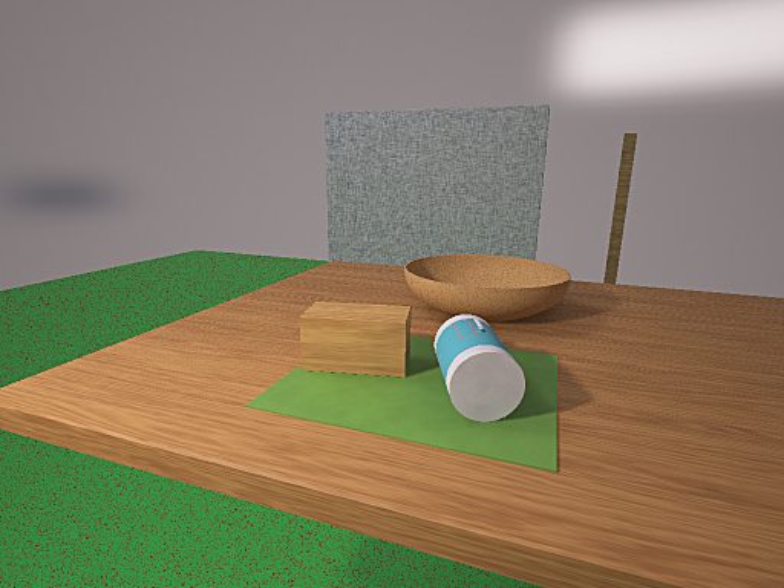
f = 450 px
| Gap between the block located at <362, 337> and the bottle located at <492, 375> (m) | 0.027 |
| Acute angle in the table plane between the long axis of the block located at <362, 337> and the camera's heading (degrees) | 83 |
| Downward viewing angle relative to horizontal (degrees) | 15 |
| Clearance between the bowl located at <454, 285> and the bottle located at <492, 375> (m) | 0.082 |
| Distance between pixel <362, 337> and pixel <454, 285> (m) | 0.180 |
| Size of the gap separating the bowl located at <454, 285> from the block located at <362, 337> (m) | 0.110 |
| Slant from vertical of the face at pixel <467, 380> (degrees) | 0 |
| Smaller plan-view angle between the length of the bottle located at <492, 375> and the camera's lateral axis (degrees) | 88 |
